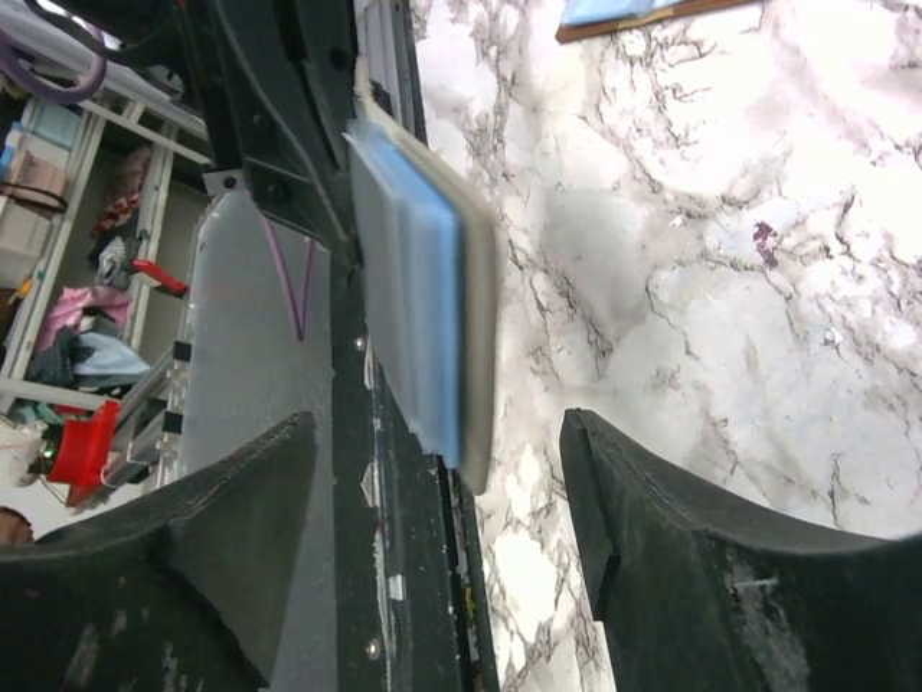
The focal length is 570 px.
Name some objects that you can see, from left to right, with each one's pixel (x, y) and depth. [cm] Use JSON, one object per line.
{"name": "pink cloth", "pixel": [68, 310], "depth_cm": 195.1}
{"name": "light blue cloth", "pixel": [110, 356], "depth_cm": 189.4}
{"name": "metal shelf rack", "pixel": [113, 107], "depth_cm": 226.7}

